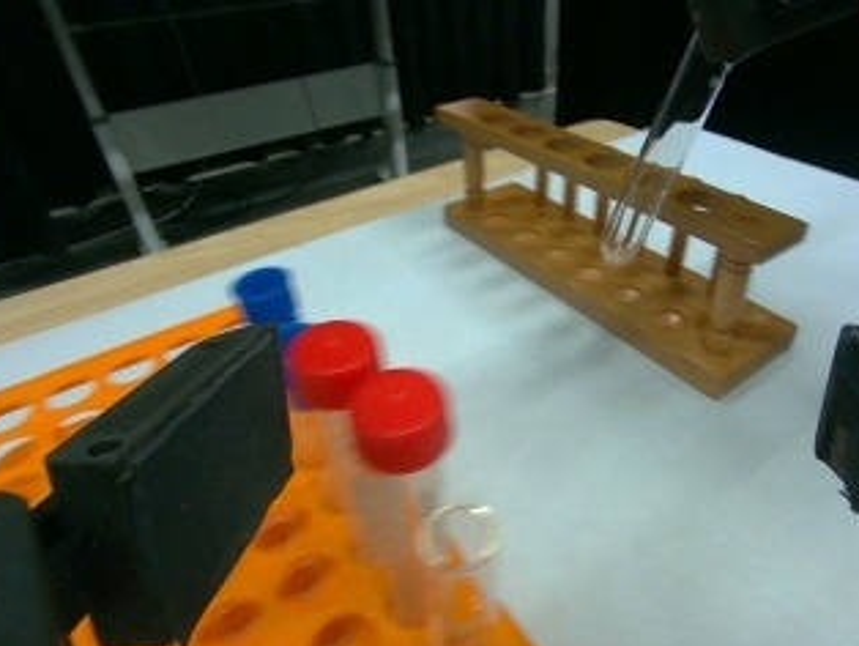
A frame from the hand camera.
The red cap located at (398, 401) is roughly 0.7 inches across.
